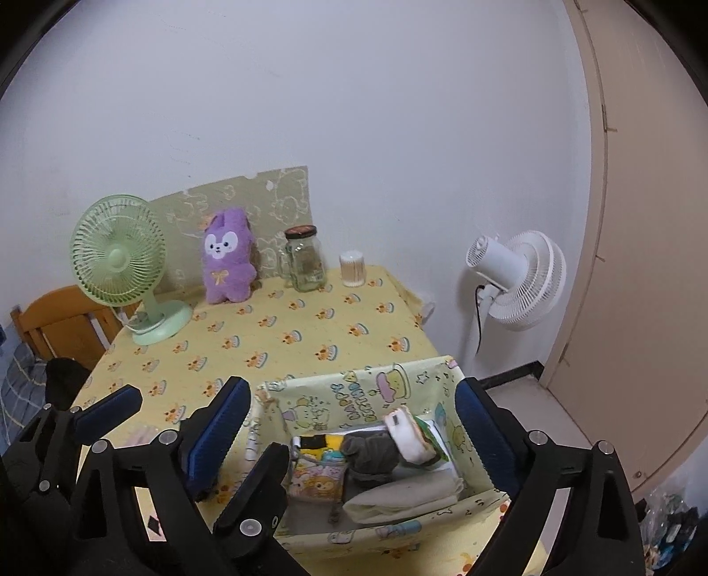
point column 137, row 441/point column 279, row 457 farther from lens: Point column 137, row 441
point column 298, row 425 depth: 263 mm
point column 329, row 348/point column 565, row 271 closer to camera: Point column 329, row 348
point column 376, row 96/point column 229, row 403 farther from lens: Point column 376, row 96
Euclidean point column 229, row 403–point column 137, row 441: 346 mm
